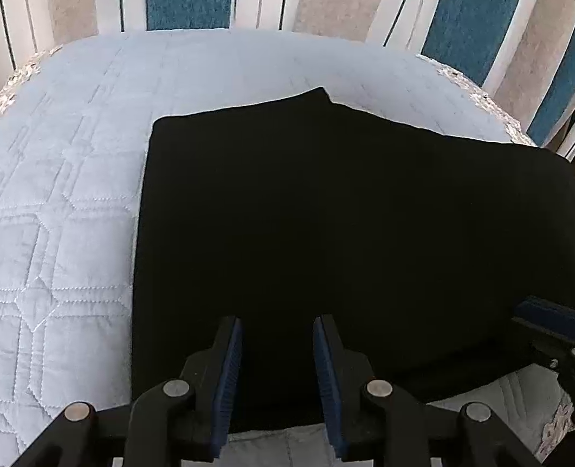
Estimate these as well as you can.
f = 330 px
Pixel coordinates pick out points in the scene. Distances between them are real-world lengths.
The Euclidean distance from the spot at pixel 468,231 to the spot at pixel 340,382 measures 0.146 meters.
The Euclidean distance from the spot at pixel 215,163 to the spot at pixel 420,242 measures 0.124 meters.
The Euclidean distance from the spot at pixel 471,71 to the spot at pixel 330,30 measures 0.325 meters.
